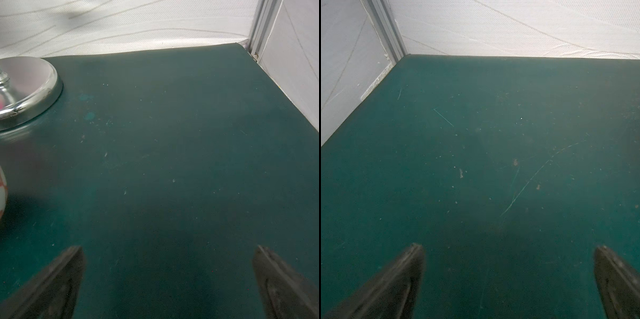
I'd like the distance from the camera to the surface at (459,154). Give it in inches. 8.8 in.
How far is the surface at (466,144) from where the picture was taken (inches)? 9.1 in.
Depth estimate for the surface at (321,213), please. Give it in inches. 8.1 in.
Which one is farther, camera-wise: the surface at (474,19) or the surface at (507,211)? The surface at (474,19).
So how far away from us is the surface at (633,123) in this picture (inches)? 8.3 in.
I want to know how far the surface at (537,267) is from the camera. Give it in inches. 5.5 in.
